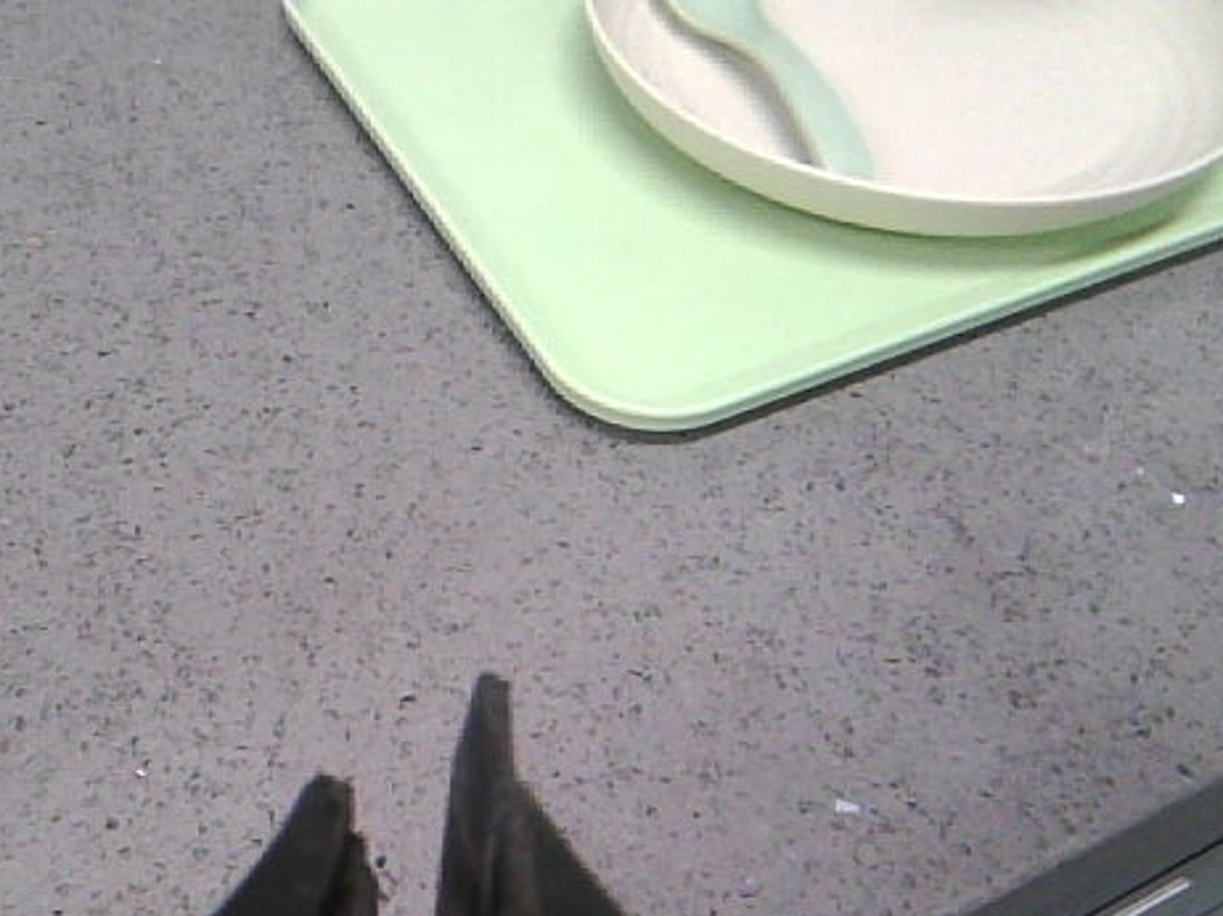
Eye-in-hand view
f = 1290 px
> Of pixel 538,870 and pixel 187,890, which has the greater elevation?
Pixel 538,870 is higher.
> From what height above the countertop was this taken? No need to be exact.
It's 262 mm up.
